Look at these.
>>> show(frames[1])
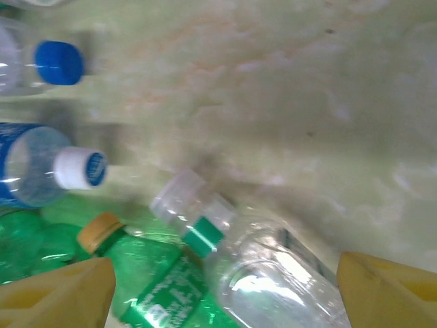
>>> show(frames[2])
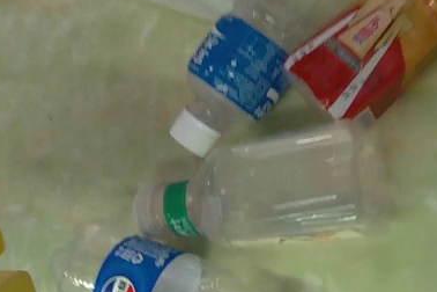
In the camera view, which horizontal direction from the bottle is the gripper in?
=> Left.
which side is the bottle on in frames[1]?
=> Left.
